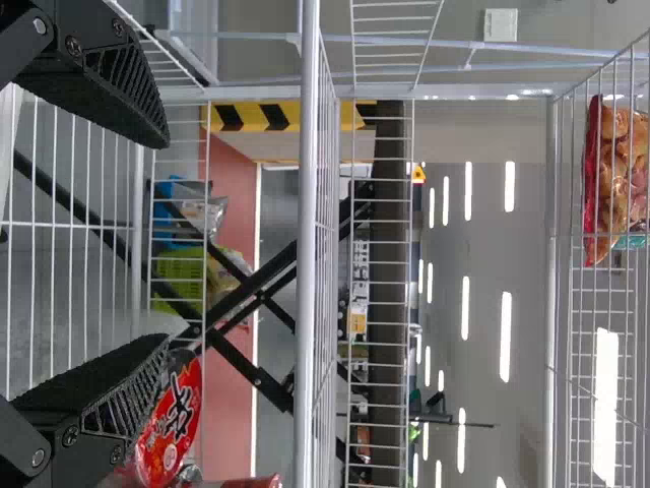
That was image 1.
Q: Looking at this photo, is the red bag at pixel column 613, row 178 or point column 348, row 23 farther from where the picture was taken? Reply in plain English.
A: Point column 348, row 23, it's more distant.
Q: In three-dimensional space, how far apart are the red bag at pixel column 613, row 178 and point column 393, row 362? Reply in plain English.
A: Estimated: 29.0 centimetres.
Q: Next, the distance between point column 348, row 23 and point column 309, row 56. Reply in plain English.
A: Estimated: 146.4 centimetres.
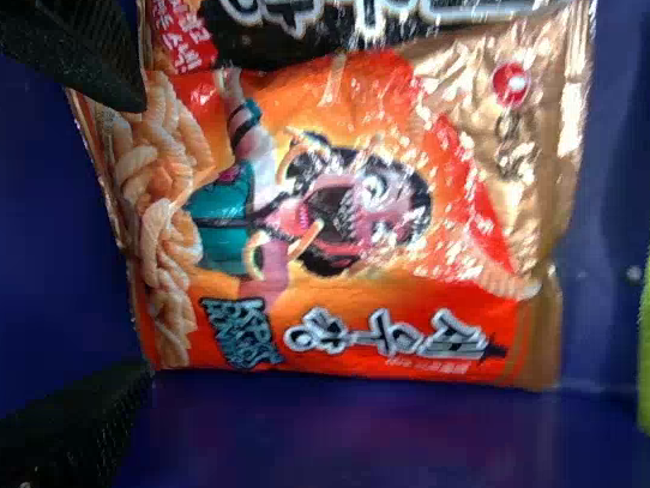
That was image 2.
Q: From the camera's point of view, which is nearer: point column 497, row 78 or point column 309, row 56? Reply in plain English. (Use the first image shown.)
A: Point column 309, row 56 is closer.
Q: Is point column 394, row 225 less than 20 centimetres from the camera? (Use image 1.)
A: No.
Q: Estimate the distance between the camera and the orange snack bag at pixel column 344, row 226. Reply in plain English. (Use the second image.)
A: Depth: 19.4 centimetres.
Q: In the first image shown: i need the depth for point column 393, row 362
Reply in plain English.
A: Around 46.5 centimetres.
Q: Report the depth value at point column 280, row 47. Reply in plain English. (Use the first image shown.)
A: Depth: 150.8 centimetres.
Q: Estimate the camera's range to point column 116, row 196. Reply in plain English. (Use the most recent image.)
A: About 22.3 centimetres.
